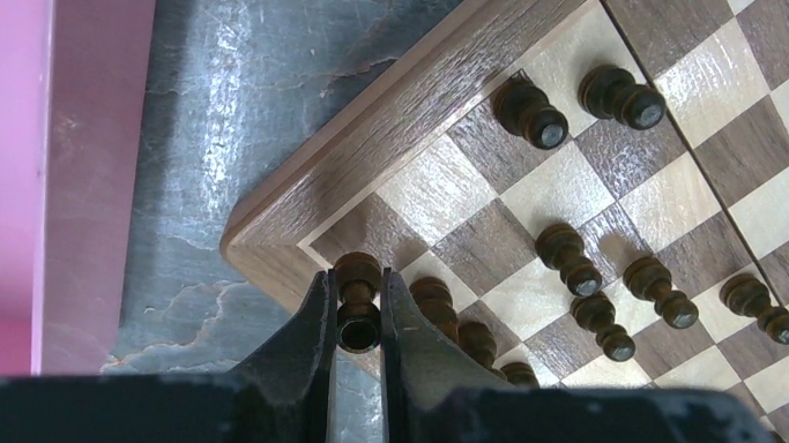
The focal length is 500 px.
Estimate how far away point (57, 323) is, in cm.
13.3
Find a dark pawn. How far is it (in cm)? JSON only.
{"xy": [613, 98], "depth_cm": 14.0}
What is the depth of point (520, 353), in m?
0.204
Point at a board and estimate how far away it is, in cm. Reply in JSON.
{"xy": [712, 190], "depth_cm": 17.4}
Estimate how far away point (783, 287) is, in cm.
19.8
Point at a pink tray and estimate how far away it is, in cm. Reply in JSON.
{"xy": [12, 31], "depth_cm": 15.4}
